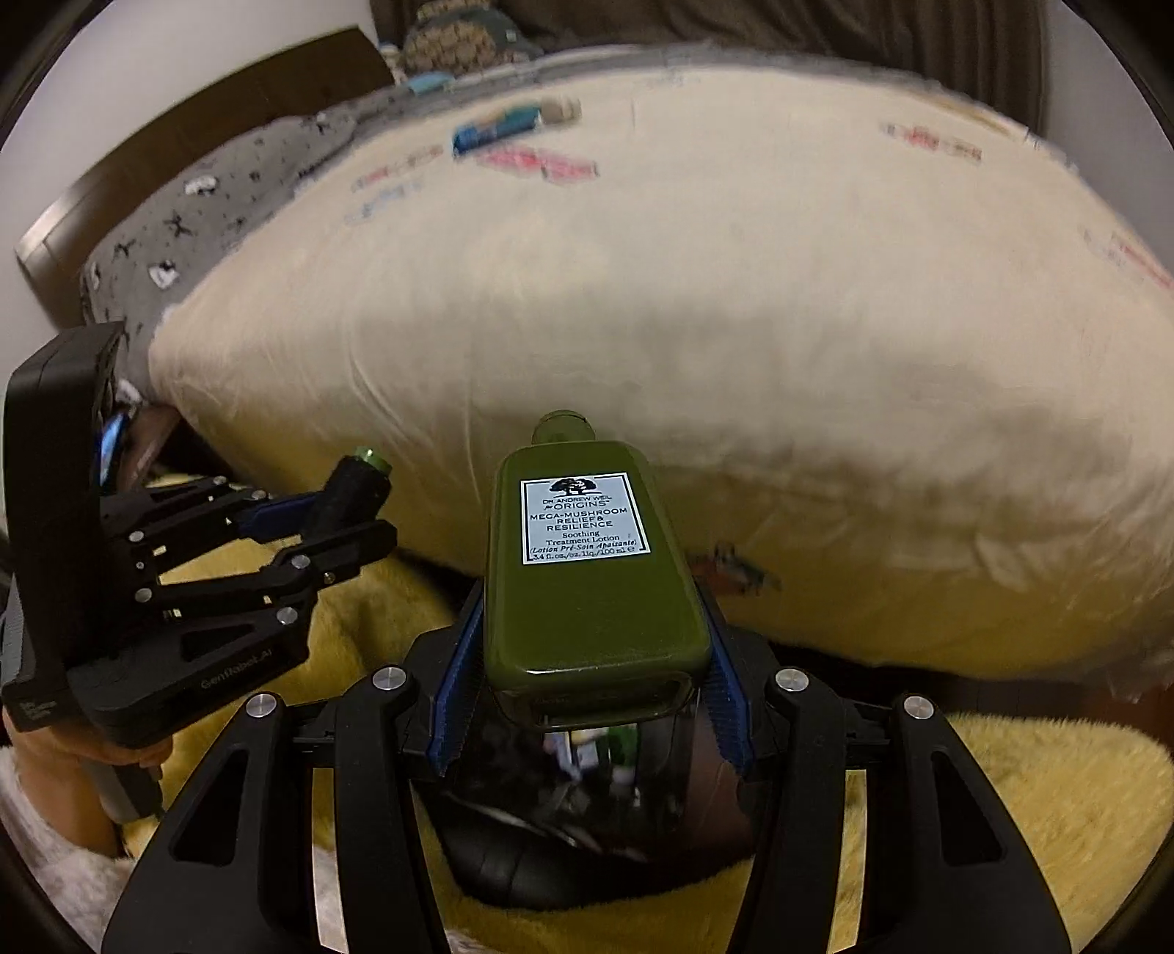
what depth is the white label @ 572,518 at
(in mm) 111 millimeters.
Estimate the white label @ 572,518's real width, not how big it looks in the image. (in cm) 2.9 centimeters.
